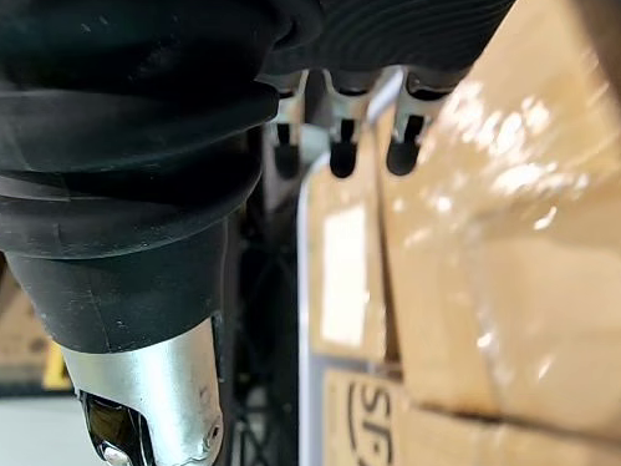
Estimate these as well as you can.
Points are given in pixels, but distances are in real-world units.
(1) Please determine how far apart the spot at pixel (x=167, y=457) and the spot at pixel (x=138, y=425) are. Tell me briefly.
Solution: 1.1 centimetres
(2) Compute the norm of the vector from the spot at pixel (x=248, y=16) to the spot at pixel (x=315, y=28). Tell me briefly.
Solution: About 1.8 centimetres, straight-line.
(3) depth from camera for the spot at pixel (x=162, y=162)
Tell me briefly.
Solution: 5.6 centimetres or so.
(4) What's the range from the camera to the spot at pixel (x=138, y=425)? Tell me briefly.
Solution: 7.1 centimetres.
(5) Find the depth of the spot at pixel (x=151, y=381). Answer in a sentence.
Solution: I'd say 6.9 centimetres.
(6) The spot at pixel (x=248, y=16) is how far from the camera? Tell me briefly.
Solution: 5.4 centimetres.
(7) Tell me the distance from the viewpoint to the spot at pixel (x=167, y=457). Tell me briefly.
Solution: About 7.7 centimetres from the camera.
